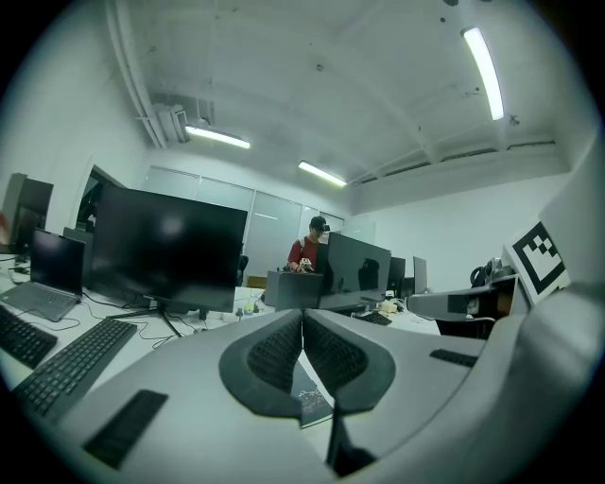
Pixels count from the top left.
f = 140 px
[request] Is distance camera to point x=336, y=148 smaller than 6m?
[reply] yep
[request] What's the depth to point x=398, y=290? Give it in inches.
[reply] About 51.7in.
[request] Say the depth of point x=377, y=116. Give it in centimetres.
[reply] Roughly 199.7cm.
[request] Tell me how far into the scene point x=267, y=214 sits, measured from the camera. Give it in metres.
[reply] Estimated at 3.279m.
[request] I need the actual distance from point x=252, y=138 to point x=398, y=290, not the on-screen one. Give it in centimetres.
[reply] Looks like 418.3cm.
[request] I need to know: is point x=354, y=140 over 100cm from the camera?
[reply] yep
